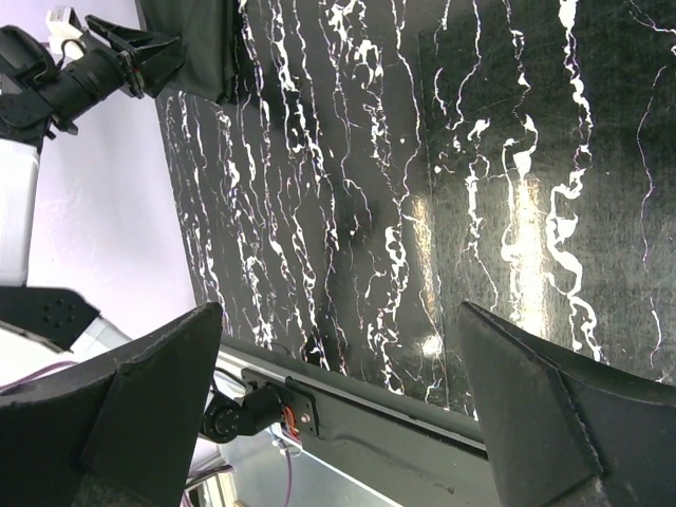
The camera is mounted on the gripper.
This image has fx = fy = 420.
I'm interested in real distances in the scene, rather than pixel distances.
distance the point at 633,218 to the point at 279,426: 24.3 inches
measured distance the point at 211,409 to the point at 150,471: 21.3 inches
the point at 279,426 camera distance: 28.1 inches
